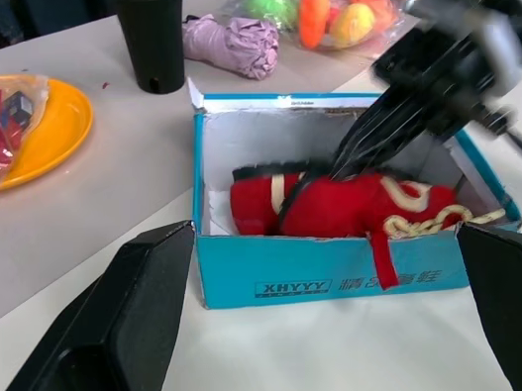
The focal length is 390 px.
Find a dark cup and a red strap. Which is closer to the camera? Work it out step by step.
Dark cup: at (155, 51), depth ≈ 39.8 cm
Red strap: at (388, 279), depth ≈ 22.6 cm
Depths: 22.6 < 39.8
Closer: red strap
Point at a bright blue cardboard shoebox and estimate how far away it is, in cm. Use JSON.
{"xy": [243, 130], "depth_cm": 29.1}
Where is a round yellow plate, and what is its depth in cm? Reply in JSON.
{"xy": [62, 130], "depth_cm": 36.9}
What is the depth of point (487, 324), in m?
0.088
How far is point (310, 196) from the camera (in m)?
0.243
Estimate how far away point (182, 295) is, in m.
0.093
